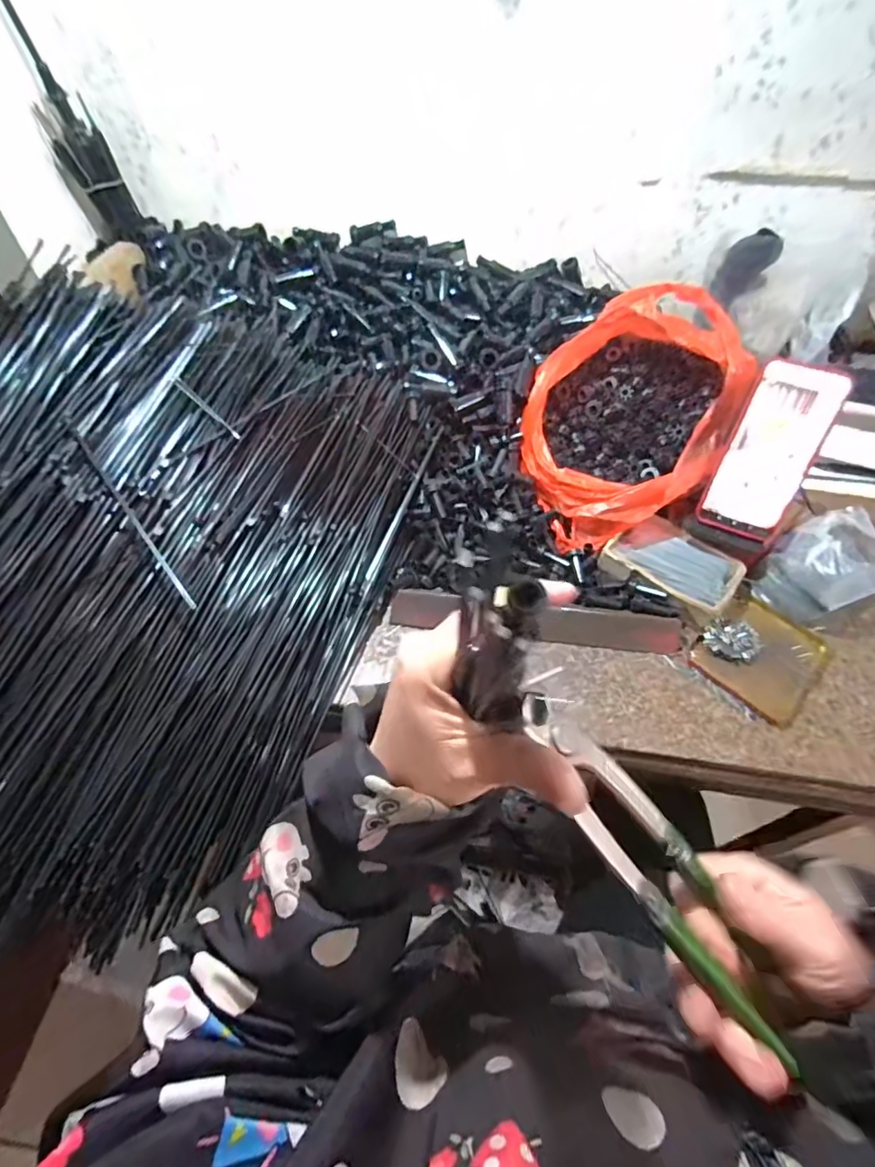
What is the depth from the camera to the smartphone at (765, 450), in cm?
50.6
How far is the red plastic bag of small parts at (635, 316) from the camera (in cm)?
56.8
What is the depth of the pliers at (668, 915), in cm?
22.2
